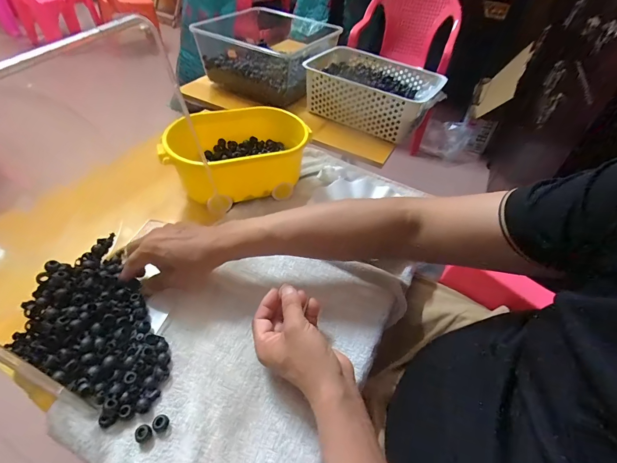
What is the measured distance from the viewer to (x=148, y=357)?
0.370 meters

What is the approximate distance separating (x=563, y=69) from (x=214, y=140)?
1.212m

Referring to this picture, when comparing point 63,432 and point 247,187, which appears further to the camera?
point 247,187

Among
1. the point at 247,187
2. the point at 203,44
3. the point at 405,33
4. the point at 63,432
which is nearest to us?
the point at 63,432

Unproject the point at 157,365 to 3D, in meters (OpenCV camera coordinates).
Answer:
(-0.171, 0.151, 0.369)

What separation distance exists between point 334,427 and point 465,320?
0.303m

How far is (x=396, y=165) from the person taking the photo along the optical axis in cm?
171.6

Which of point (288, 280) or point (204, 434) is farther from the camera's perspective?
point (288, 280)

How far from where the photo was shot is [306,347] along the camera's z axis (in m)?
0.321

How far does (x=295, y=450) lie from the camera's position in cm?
33.2

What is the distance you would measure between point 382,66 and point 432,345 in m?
0.705

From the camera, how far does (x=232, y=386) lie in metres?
0.370

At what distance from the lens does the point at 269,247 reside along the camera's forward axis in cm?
41.7

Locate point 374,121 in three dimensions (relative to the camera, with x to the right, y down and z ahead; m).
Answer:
(0.154, -0.256, 0.759)

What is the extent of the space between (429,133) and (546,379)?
153.3 cm

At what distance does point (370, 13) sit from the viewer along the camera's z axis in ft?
5.032

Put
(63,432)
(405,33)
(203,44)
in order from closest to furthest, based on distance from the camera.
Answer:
(63,432) < (203,44) < (405,33)

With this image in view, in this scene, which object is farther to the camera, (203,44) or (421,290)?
(203,44)

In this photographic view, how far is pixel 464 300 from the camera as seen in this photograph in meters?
0.540

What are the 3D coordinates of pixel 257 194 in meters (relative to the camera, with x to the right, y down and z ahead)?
(-0.087, -0.064, 0.561)

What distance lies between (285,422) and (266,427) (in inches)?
0.80

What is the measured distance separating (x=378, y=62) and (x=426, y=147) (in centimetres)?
100.5

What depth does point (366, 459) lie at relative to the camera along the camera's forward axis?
276mm
